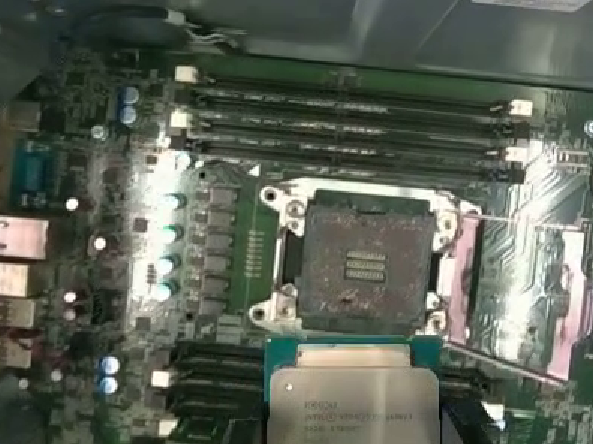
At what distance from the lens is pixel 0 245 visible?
0.254 meters

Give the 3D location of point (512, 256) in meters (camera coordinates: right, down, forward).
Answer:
(0.102, 0.016, 0.278)

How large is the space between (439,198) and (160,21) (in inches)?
5.70

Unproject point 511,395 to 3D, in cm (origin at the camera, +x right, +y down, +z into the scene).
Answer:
(10.3, 8.3, 28.3)

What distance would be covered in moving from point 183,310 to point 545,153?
186 mm

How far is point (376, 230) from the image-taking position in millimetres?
276

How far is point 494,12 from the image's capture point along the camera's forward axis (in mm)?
179

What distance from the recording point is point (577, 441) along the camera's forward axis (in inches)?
11.16

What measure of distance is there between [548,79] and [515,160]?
4.3 cm

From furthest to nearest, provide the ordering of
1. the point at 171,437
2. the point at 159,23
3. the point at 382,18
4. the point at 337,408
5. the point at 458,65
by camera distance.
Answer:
1. the point at 171,437
2. the point at 458,65
3. the point at 159,23
4. the point at 382,18
5. the point at 337,408

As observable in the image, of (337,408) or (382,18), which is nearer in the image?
(337,408)

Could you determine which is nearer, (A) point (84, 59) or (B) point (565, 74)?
(B) point (565, 74)

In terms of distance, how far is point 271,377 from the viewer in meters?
0.152

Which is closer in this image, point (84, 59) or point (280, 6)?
point (280, 6)

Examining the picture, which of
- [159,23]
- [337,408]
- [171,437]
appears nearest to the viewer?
[337,408]

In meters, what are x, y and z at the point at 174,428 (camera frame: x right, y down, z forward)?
(-0.054, 0.092, 0.271)

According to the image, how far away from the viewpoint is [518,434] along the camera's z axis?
0.284m

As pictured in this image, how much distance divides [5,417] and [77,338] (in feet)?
0.149

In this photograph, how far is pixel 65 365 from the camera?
0.284 metres

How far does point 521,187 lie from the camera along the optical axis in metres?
0.275

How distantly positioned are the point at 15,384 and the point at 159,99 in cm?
14.9

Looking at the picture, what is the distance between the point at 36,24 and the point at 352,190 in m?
0.147

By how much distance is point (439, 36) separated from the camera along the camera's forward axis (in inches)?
8.46
